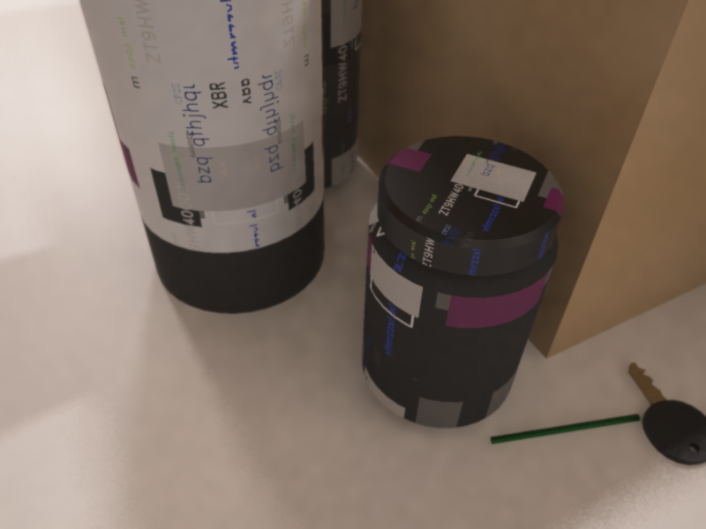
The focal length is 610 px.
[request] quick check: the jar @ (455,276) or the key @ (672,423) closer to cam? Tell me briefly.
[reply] Looks like the jar.
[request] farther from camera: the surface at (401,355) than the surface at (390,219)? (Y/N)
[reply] Y
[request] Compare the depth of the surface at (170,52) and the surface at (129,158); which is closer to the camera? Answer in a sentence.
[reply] The surface at (170,52) is closer to the camera.
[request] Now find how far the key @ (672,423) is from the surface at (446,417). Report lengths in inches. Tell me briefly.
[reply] Estimated: 3.8 inches.
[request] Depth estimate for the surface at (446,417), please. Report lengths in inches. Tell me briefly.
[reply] Estimated at 9.3 inches.
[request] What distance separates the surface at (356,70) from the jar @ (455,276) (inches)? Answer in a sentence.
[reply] It's about 6.8 inches.
